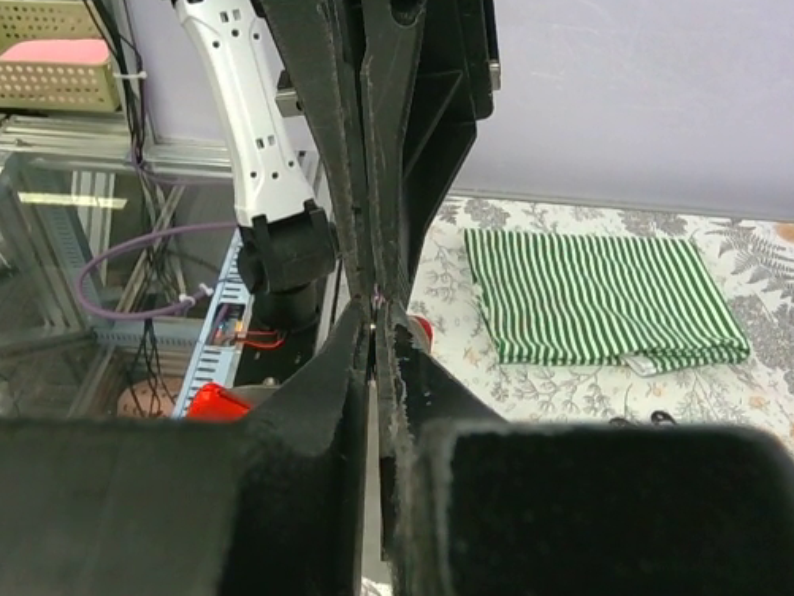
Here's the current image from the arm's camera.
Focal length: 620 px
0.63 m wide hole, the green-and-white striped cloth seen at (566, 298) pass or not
yep

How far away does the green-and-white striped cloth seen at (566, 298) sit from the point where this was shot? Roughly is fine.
0.68 m

